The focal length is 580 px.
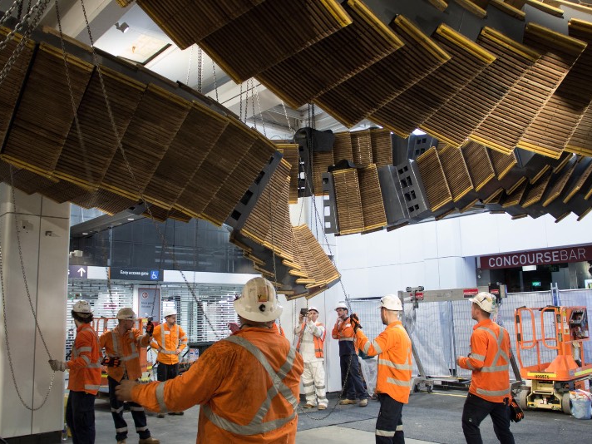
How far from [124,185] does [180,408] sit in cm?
307

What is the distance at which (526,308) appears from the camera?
1098 centimetres

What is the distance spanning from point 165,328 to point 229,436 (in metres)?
8.16

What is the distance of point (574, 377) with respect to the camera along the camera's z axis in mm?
10362

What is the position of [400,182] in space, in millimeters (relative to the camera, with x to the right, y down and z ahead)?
(1429, -541, 7922)

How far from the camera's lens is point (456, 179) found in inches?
289

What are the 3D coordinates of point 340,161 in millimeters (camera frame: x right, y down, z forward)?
(615, -835, 7997)

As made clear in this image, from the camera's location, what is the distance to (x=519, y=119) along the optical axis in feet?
16.9

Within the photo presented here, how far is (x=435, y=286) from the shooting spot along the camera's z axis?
19.7 meters

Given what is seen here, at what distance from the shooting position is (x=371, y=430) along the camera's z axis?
890cm

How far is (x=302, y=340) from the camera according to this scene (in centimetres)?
1134

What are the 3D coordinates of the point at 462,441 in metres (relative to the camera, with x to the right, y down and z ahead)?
(2.28, 3.01, 7.93)

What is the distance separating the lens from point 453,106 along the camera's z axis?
16.8 feet

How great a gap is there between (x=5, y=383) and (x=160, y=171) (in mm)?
4501

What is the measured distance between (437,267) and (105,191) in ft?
50.5

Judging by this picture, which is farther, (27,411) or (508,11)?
(27,411)

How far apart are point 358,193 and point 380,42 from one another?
3805mm

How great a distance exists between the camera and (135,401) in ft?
9.95

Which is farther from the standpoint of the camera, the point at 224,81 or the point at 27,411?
the point at 224,81

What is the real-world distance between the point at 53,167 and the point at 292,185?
11.4 ft

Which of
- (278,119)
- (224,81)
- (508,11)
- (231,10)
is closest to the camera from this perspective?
(231,10)

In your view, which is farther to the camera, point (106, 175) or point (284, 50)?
point (106, 175)

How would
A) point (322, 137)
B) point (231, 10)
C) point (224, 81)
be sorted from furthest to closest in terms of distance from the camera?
point (224, 81) > point (322, 137) > point (231, 10)
